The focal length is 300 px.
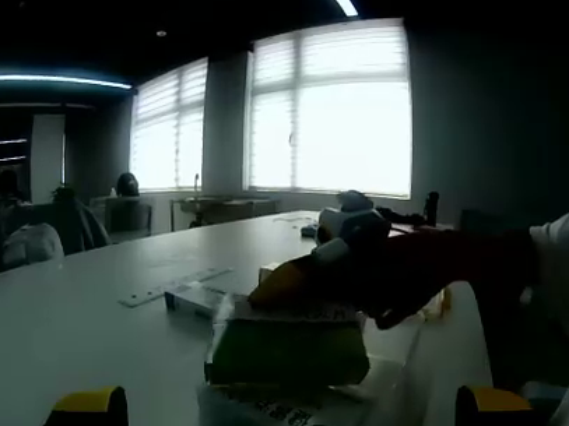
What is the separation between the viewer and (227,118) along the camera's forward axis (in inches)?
134.29

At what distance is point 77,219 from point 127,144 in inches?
159.08

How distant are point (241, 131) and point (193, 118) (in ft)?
3.083

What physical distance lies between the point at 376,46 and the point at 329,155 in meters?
1.238

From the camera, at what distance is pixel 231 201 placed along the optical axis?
9.841 feet

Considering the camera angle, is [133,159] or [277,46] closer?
[277,46]

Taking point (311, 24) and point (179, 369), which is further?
point (311, 24)

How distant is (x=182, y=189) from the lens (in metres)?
3.956

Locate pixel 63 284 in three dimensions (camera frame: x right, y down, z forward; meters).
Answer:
(-0.540, 0.149, 0.558)

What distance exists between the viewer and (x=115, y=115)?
4.747m

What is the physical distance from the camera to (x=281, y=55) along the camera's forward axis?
118.67 inches

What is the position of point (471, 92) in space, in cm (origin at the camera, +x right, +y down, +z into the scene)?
(156.6, -109.9, 202.6)

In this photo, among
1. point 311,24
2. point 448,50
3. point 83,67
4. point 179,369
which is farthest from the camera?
point 83,67

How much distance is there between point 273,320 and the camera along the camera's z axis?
0.708 feet

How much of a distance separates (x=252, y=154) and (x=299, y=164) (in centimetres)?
62.3

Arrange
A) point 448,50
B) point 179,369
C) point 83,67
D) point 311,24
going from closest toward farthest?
point 179,369, point 448,50, point 311,24, point 83,67

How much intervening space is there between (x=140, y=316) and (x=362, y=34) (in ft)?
10.060

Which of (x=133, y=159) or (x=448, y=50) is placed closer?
(x=448, y=50)

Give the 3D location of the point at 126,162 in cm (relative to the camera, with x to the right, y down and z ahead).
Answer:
(-272.4, -95.0, 459.0)

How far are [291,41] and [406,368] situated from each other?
11.114 feet

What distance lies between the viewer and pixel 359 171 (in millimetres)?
2698

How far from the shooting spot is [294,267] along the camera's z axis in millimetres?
242

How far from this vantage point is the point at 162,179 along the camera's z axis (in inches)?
164.50
